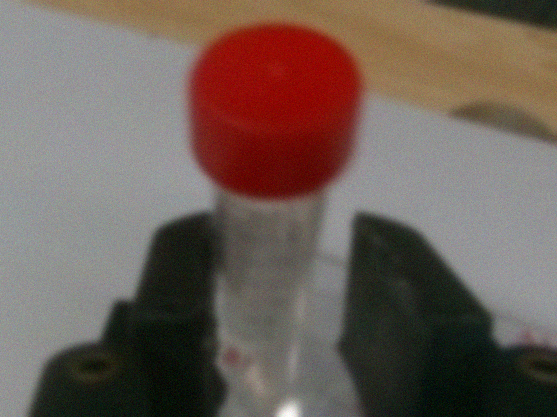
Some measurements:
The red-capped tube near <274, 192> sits 6.6 cm from the camera.
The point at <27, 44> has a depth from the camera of 26.7 cm.
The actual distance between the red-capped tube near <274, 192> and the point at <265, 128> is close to 0.8 cm.
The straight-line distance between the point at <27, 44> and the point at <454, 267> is 19.7 cm.
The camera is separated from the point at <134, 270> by 20.3 cm.
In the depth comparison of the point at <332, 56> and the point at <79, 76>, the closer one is the point at <332, 56>.
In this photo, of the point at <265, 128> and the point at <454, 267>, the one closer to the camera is the point at <265, 128>.
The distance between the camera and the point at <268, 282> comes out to 8.3 cm.
